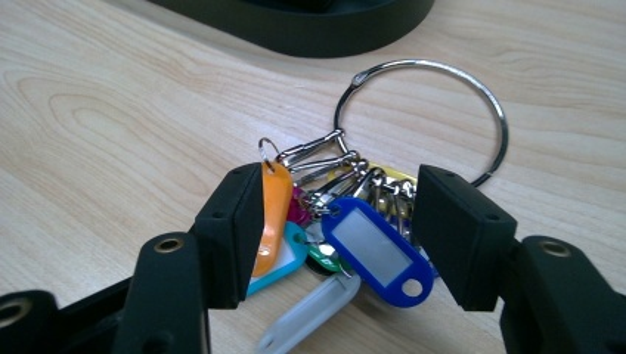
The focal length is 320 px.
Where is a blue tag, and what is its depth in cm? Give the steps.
Location: (366, 239)
Opposite edges: (357, 271), (396, 232)
Span in the image = sqrt((396 - 357)**2 + (271 - 232)**2) = 55 px
True span ~ 2.0 cm
Distance = focal length * true span / span in the image = 320 * 2.0 / 55 = 11.6 cm
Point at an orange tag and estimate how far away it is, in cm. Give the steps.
Location: (276, 180)
Opposite edges: (268, 269), (279, 164)
Span in the image = sqrt((279 - 268)**2 + (269 - 164)**2) = 106 px
True span ~ 4.3 cm
Distance = focal length * true span / span in the image = 320 * 4.3 / 106 = 13.0 cm
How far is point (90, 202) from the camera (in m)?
0.16
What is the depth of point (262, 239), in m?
0.13
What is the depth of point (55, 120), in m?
0.18
